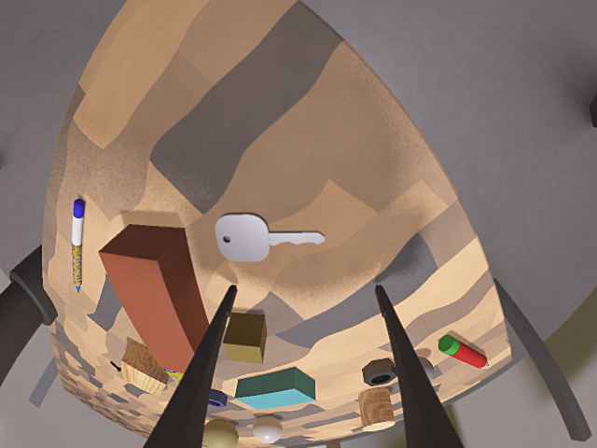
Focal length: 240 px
Need the closer of the nut near (378,370) and the block near (245,338) to the camera.
block
How much farther from the camera is the point at (312,7) than the pen near (77,241)? [mm]
583
How far does the marker near (462,352) lie from the point of view of this shot? [mm]
149
What depth would a depth sensor at the camera report for the key near (254,236)? [mm]
113
